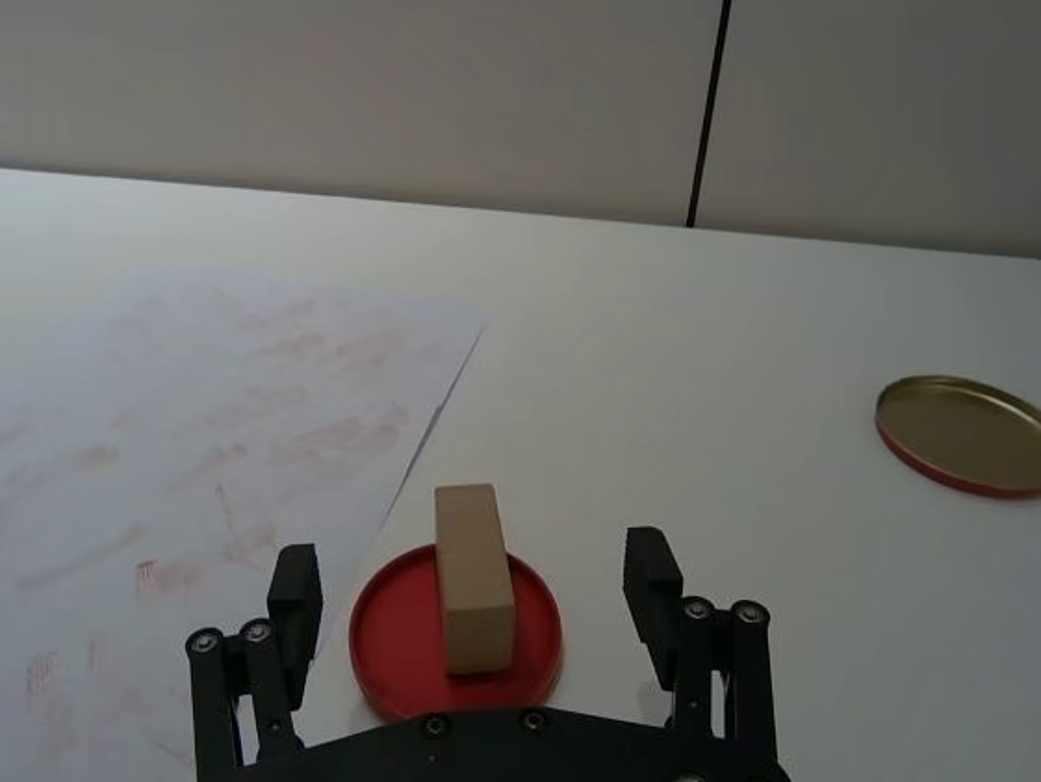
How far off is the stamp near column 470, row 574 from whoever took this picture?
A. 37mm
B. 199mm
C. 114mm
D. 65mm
B

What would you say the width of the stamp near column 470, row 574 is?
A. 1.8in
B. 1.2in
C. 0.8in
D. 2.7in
C

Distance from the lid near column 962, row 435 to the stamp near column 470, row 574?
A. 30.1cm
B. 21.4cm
B

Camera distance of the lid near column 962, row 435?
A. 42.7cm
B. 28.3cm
B

